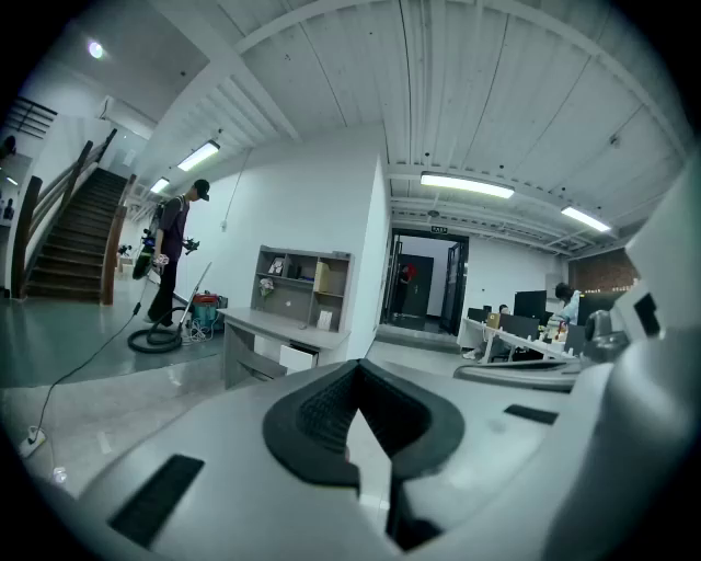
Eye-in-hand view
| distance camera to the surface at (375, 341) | 10.9 feet |
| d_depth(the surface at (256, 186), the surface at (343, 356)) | 1.7 feet |
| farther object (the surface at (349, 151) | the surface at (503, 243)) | the surface at (503, 243) |
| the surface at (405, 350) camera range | 9.9 feet |
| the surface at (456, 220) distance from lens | 10.7 feet |
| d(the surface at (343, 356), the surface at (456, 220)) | 12.1 feet |
